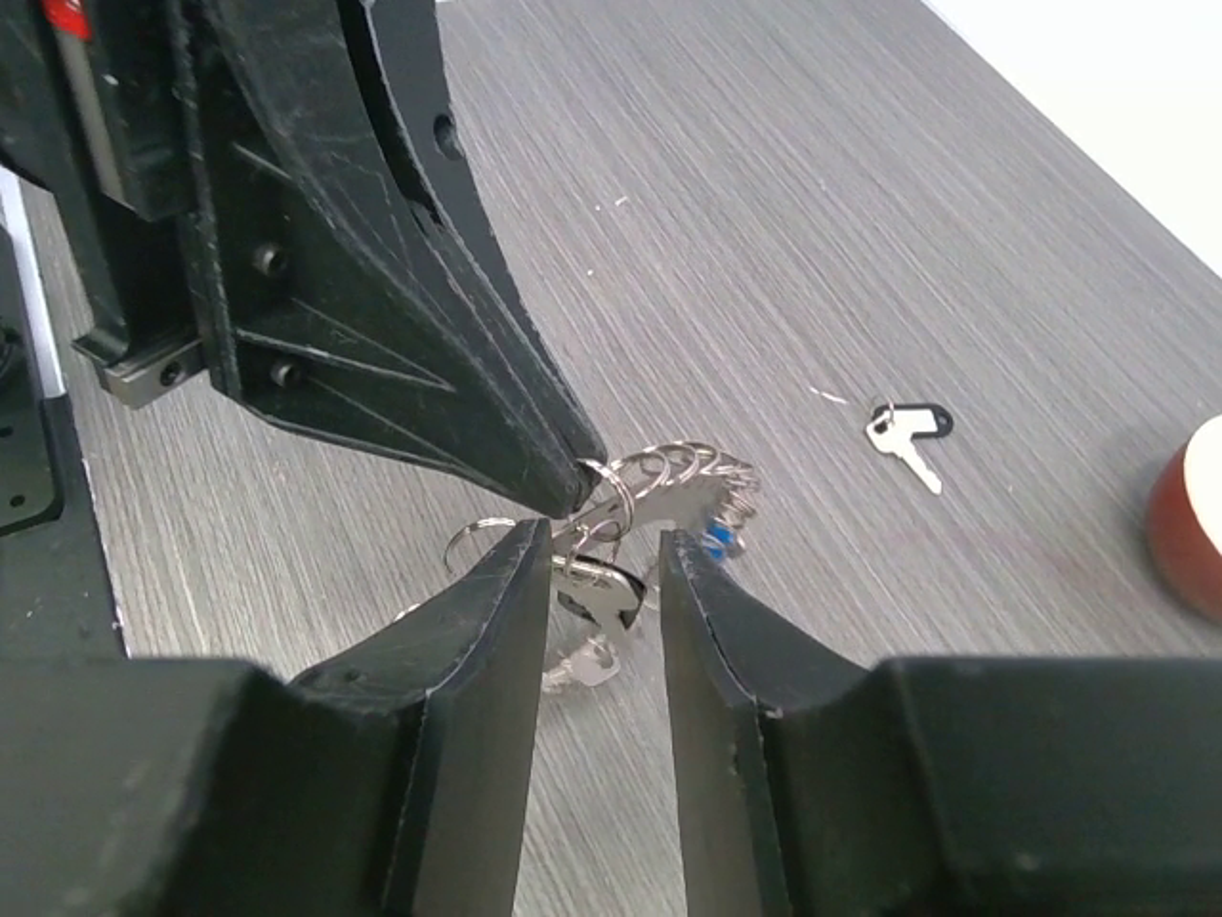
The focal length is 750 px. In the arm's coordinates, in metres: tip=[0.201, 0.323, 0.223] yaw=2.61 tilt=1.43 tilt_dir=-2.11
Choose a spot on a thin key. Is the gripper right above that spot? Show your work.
Thin key: pixel (892, 440)
Where the gripper would land: (586, 607)
Gap right in the image ≈ 0.178 m
Gap up in the image ≈ 0.164 m
Image right, in the arm's axes = (cos(yaw), sin(yaw)) = (cos(2.61), sin(2.61)) = (-0.862, 0.507)
Image up, in the arm's axes = (-sin(yaw), cos(yaw)) = (-0.507, -0.862)
Move = gap right · image right + gap up · image up = 0.178 · (-0.862, 0.507) + 0.164 · (-0.507, -0.862) = (-0.237, -0.051) m
Goal = tip + move = (0.201, 0.323) + (-0.237, -0.051) = (-0.036, 0.272) m
Length of the move = √((-0.237)² + (-0.051)²) = 0.242 m
Lined up (within 0.02 m)? 0.242 ≥ 0.02, so no
